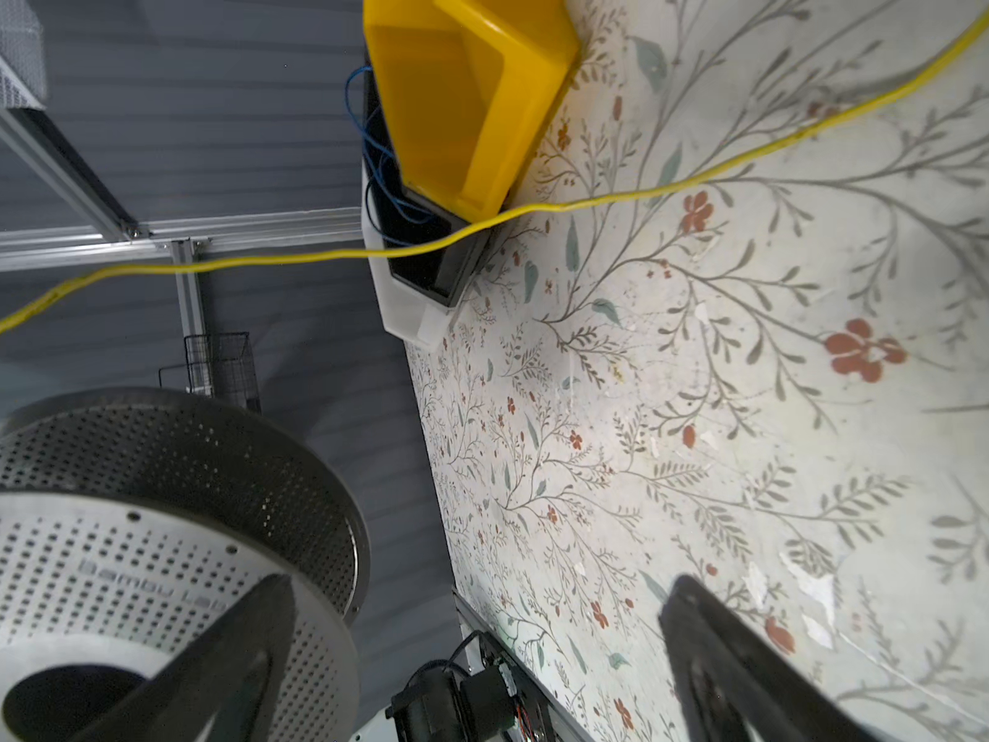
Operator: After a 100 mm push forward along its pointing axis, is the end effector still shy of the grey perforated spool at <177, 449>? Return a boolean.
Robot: false
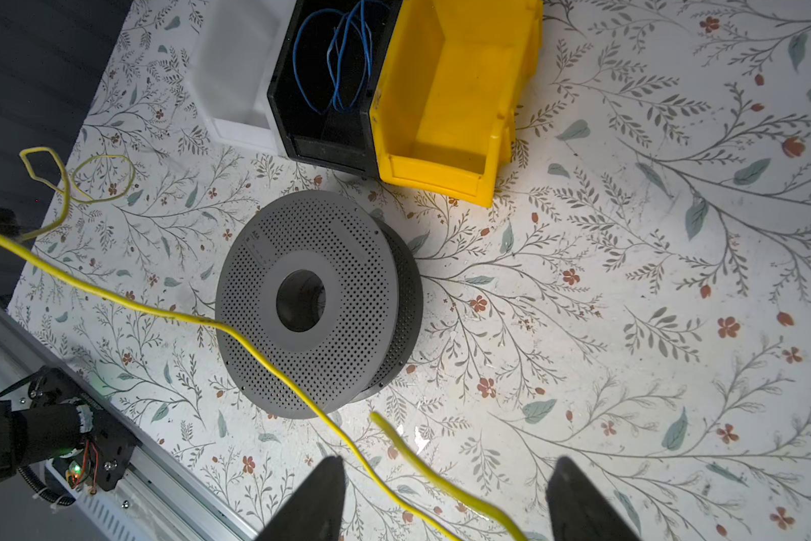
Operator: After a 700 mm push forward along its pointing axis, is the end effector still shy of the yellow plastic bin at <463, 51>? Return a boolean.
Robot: false
